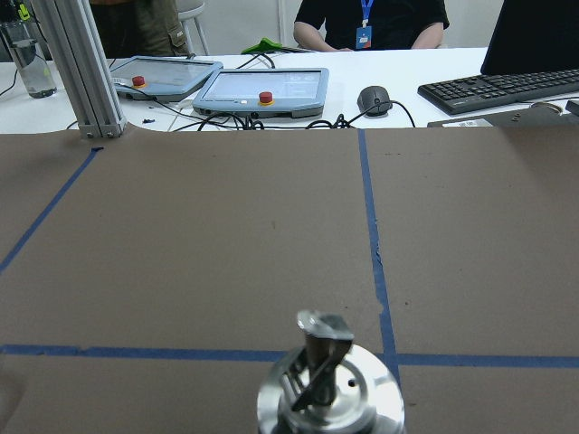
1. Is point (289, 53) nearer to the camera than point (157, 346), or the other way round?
point (157, 346)
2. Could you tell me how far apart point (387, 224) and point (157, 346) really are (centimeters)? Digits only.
27.1
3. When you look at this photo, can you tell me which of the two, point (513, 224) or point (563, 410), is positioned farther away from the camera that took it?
point (513, 224)
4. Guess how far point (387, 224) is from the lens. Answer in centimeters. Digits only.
47.2
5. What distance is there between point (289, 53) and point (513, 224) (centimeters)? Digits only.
96.4
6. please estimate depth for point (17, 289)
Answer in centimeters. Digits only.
41.9
